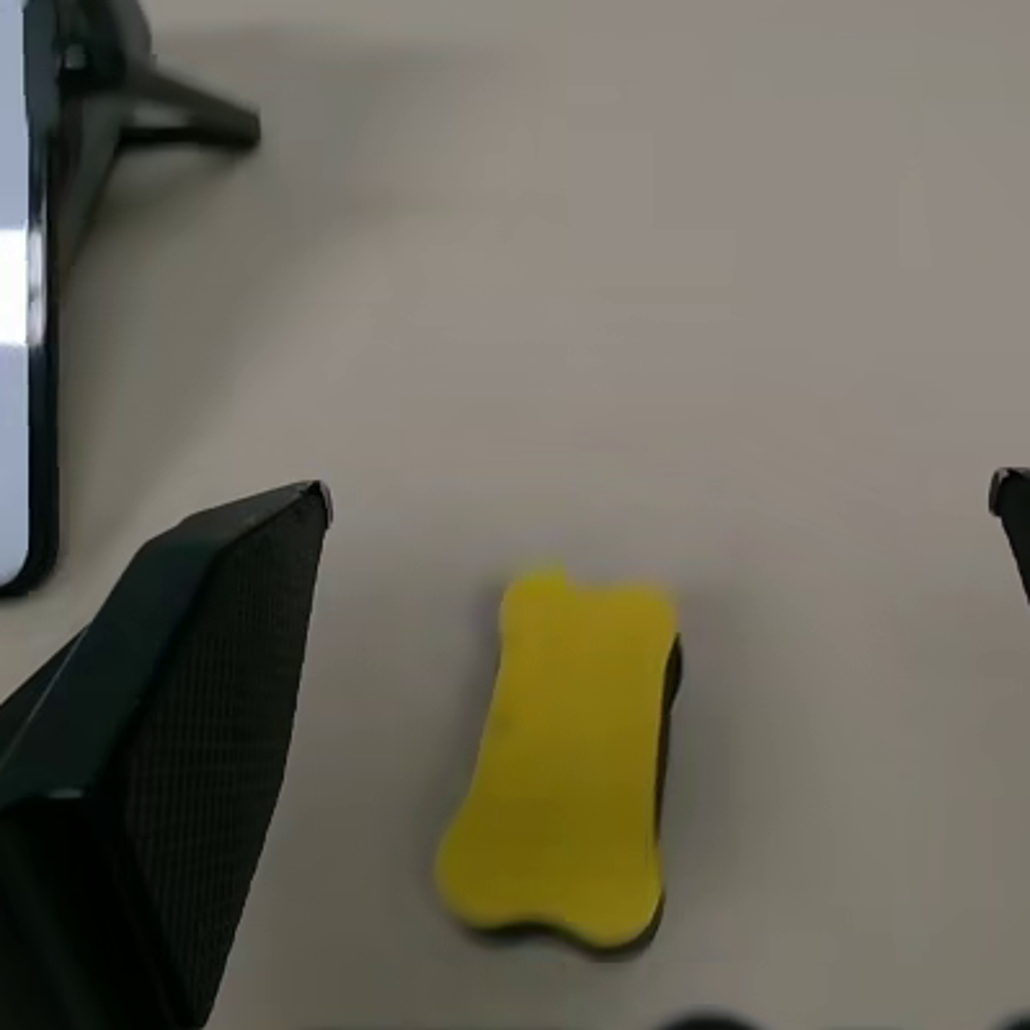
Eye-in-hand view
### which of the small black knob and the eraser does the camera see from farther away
The small black knob.

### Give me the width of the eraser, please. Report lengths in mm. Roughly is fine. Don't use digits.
Thirty-four millimetres.

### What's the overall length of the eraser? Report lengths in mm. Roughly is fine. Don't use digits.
Sixty-three millimetres.

